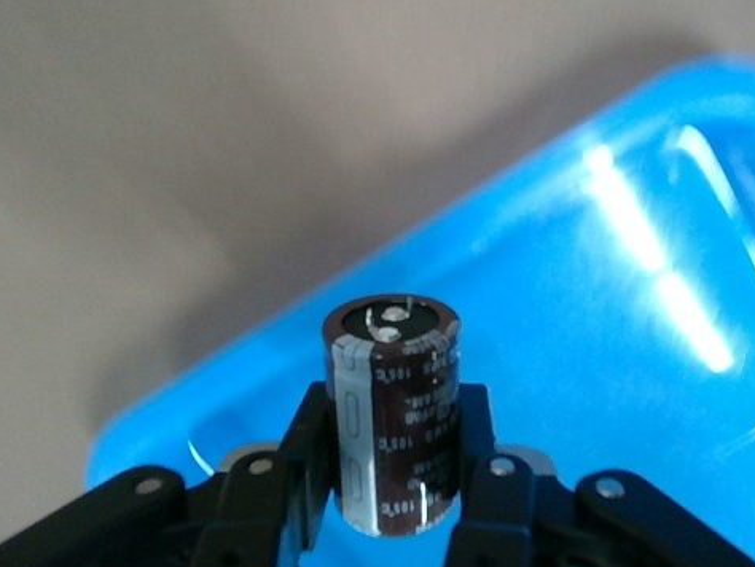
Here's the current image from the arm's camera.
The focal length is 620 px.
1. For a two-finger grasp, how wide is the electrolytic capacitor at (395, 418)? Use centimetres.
I'd say 2.6 centimetres.
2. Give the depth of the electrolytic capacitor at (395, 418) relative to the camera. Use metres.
Approximately 0.122 metres.
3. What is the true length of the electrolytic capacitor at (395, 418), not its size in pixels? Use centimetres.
I'd guess 5.1 centimetres.
